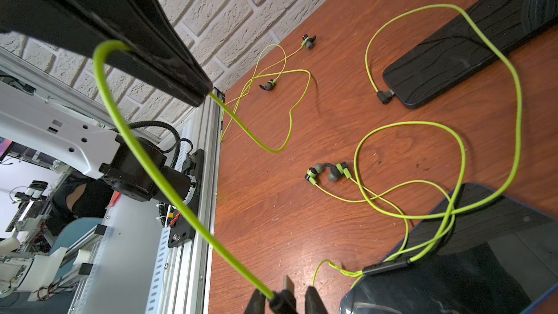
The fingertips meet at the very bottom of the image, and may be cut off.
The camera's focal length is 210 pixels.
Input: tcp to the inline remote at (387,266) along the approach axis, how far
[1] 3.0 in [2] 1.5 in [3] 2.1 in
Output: 3
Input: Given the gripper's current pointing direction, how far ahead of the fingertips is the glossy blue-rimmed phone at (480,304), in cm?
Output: 2.0 cm
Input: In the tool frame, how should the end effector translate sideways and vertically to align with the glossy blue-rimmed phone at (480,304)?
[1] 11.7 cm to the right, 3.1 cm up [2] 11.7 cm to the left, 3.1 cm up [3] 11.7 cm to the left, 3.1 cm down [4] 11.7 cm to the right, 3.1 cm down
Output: 4
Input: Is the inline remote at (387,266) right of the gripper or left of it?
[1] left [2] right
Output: 2
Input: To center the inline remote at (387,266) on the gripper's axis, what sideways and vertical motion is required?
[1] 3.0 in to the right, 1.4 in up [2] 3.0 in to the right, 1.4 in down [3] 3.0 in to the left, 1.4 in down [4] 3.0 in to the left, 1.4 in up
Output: 2
